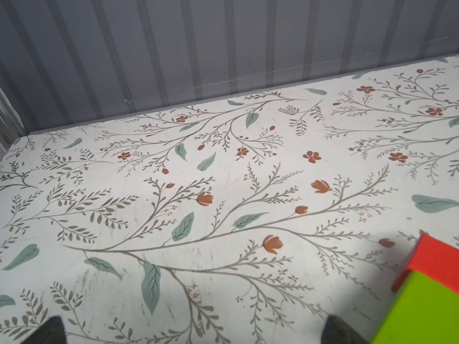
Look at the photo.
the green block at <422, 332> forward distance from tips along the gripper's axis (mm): 19
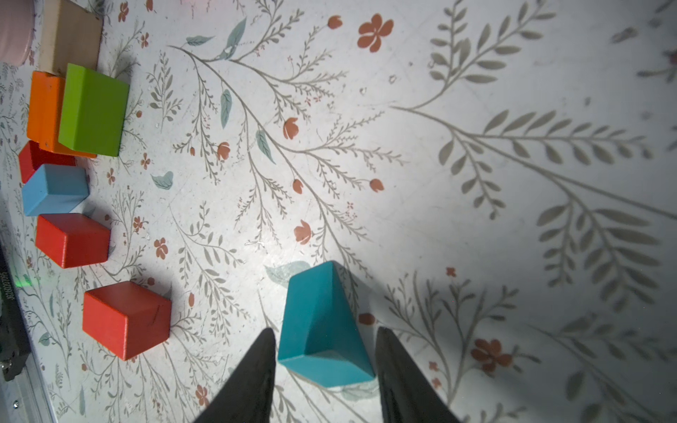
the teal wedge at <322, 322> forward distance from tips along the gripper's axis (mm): 9
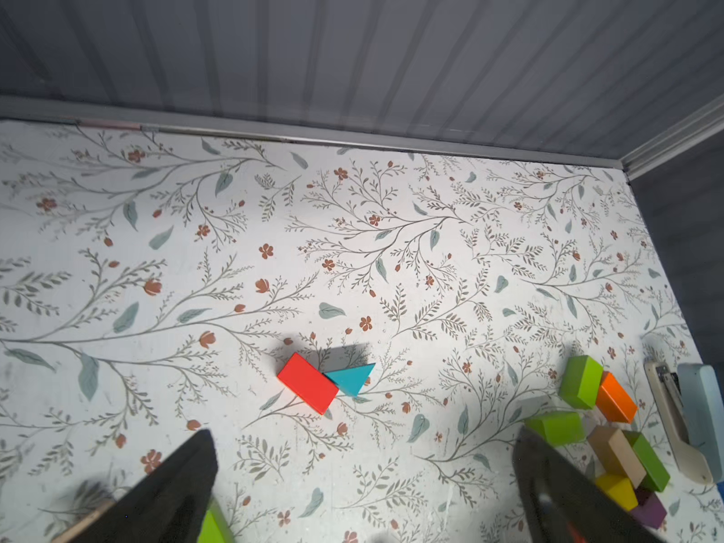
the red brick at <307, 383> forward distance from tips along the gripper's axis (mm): 159
